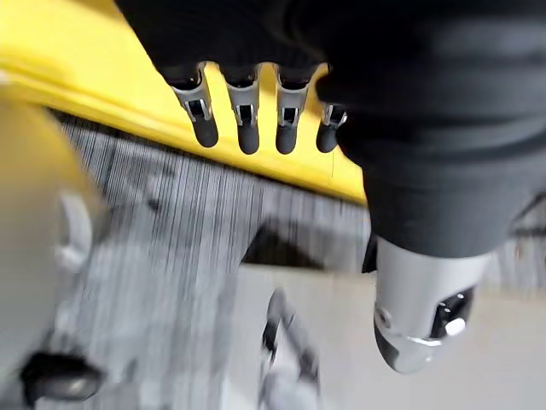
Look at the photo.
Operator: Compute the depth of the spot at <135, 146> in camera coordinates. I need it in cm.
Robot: 56.3cm
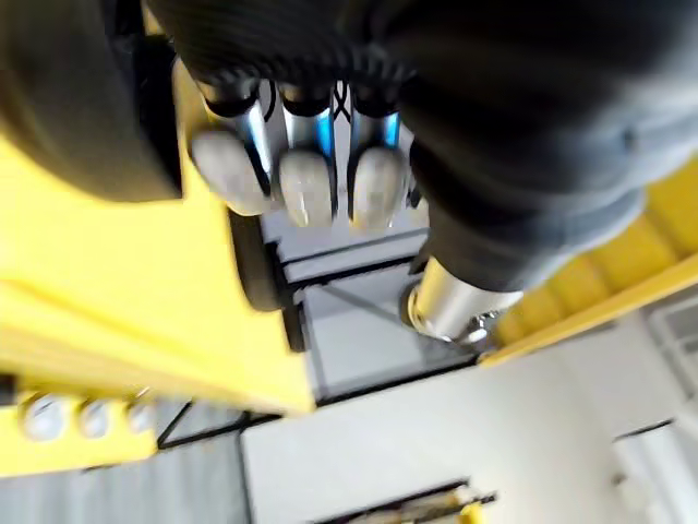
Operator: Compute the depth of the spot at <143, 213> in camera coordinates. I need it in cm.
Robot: 22.0cm
